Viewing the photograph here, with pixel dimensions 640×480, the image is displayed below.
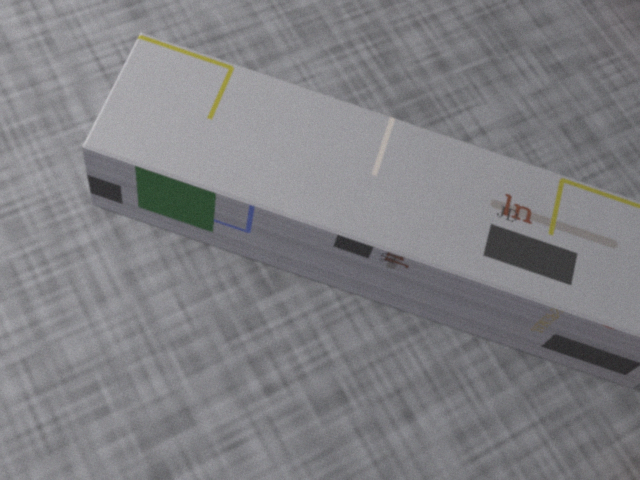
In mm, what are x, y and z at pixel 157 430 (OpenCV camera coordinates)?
(-48, 56, 269)

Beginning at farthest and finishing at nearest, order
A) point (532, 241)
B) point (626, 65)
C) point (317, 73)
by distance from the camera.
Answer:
point (626, 65) > point (317, 73) > point (532, 241)

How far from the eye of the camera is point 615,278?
27.0cm

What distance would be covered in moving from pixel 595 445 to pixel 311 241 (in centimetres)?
11.1

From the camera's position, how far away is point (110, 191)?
0.934ft

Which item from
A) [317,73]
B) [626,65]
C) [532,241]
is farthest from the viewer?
[626,65]

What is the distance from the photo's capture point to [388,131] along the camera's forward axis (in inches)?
11.07

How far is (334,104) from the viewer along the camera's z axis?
28.3 cm

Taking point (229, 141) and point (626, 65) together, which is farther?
point (626, 65)

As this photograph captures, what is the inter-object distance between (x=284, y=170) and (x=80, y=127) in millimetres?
83

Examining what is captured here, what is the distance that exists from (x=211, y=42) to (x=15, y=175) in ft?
0.281

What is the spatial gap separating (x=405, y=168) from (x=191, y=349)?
86 mm

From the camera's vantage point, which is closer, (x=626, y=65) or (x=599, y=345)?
(x=599, y=345)

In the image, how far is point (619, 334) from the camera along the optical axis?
0.266m

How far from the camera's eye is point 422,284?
0.906 feet

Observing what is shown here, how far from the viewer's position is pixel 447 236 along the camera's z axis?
26.8 cm

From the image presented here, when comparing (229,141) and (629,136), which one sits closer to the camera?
(229,141)

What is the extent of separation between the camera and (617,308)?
26.6 cm

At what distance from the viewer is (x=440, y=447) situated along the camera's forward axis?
0.916 ft

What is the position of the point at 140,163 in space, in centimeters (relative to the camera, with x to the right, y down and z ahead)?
(-5.2, -2.2, 26.4)

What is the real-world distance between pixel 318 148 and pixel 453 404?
0.296 feet

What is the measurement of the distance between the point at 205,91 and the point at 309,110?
3.2 cm

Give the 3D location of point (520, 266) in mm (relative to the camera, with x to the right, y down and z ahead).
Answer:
(59, 8, 267)
